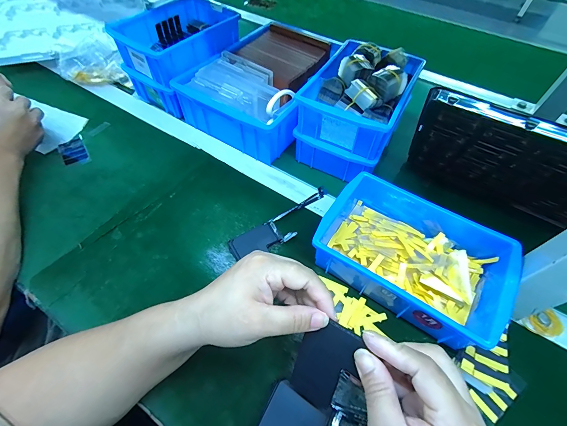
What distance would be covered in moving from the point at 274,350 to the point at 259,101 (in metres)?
0.378

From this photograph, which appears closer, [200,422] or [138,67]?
[200,422]

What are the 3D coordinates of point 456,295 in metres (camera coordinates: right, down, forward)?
(0.192, 0.092, 0.319)

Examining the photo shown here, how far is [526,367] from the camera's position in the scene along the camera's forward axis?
1.006 ft

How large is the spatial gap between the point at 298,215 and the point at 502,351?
0.915 feet

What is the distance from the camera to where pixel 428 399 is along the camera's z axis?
0.548 feet

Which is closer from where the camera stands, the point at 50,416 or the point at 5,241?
the point at 50,416

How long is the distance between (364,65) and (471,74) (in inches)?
24.60

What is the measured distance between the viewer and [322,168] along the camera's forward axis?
461 mm

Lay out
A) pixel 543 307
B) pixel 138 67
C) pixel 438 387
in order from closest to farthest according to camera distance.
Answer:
pixel 438 387, pixel 543 307, pixel 138 67

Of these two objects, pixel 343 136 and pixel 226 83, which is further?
pixel 226 83

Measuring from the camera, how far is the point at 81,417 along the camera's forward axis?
9.03 inches

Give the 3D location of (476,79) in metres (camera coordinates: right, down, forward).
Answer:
(0.557, -0.383, 0.825)

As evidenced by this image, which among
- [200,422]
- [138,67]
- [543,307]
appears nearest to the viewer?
[200,422]

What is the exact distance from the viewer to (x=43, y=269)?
1.167 feet

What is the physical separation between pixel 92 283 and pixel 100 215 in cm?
10.2

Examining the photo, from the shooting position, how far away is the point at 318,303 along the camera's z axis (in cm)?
22.5

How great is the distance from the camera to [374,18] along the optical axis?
819mm

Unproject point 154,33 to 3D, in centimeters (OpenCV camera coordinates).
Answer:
(-24.2, -33.8, 54.0)

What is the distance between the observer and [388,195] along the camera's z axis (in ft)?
1.334

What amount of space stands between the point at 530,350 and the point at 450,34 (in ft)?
2.699

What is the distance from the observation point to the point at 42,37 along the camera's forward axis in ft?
2.215

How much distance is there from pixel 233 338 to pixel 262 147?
1.019 feet
